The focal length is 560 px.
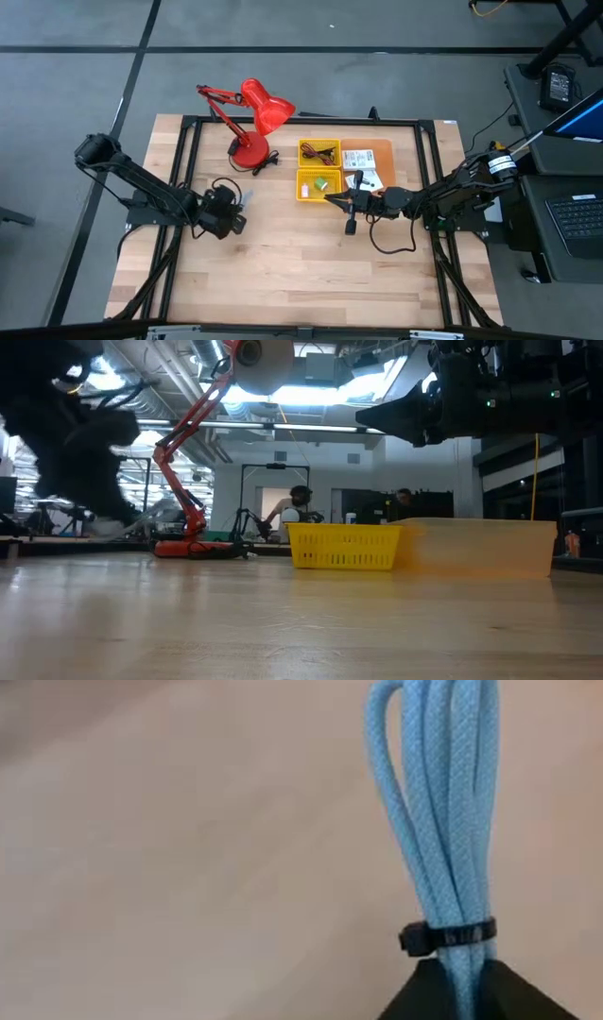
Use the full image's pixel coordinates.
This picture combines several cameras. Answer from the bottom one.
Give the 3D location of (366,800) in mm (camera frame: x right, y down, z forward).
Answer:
(19, -14, 156)

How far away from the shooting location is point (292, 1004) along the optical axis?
135mm

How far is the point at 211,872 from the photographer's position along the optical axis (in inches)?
5.73

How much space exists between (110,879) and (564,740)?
139 millimetres

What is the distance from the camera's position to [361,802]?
155mm

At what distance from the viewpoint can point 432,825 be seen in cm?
9.2

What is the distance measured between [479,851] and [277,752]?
0.263 ft

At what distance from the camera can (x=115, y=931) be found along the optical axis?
0.455 feet

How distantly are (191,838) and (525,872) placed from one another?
92 millimetres

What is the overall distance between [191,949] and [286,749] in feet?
0.20

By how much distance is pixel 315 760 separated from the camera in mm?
159

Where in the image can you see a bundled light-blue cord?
(450, 796)

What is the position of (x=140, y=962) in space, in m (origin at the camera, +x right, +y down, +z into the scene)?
(-0.037, 0.027, 0.137)

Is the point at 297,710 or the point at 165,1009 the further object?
the point at 297,710

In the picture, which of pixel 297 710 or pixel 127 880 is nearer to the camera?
pixel 127 880

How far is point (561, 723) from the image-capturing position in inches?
6.71

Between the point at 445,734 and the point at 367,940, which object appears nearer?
the point at 445,734

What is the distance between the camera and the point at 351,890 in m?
0.15
